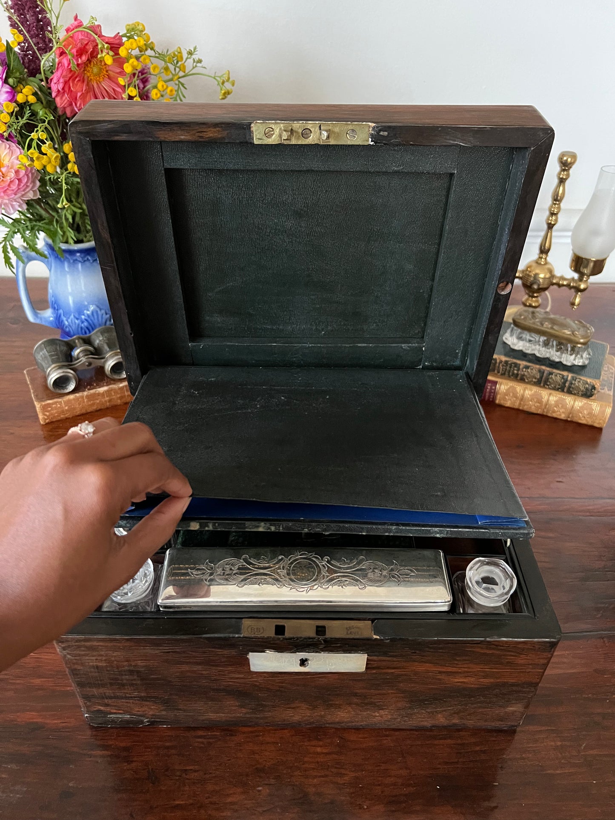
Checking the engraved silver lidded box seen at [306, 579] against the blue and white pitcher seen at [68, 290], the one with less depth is the engraved silver lidded box.
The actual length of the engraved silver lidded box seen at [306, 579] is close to 18.2 cm.
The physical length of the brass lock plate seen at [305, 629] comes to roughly 8.1 cm.
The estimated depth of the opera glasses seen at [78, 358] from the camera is 74.8 cm.
